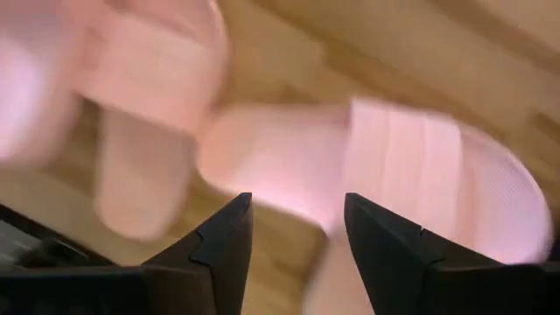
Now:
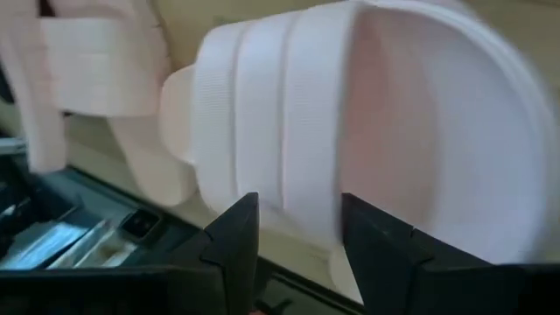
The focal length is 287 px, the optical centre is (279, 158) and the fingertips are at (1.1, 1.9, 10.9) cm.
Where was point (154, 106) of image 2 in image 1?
[197, 124]
